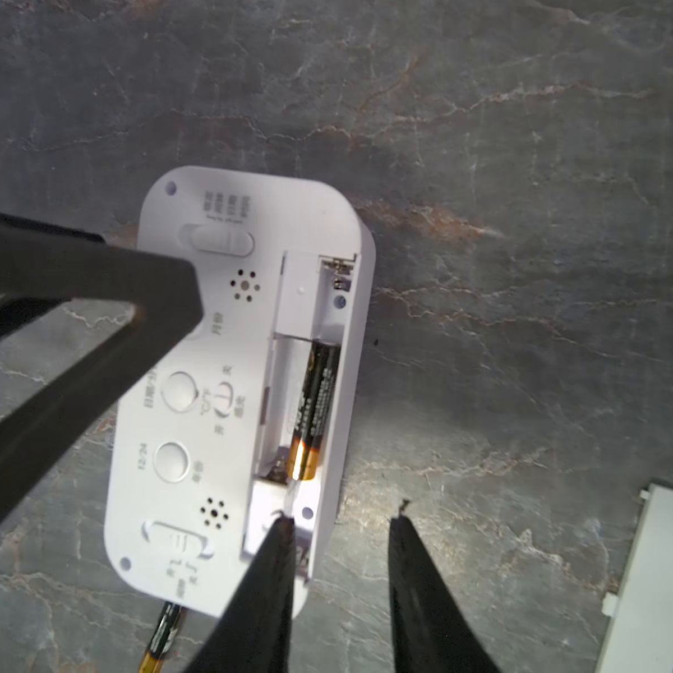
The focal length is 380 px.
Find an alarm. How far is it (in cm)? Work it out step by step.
Position in the image: (204, 378)
Endpoints: (211, 614), (265, 175)
Size in the image = √((265 − 211)² + (614 − 175)²) = 442 px
Actual size ≈ 13.5 cm
Distance = focal length × actual size / size in the image = 380 × 13.5 / 442 = 11.6 cm
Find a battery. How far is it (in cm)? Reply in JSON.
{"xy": [315, 408], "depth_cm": 11.8}
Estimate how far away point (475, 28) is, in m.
0.149
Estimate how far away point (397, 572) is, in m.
0.082
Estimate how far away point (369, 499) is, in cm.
16.3
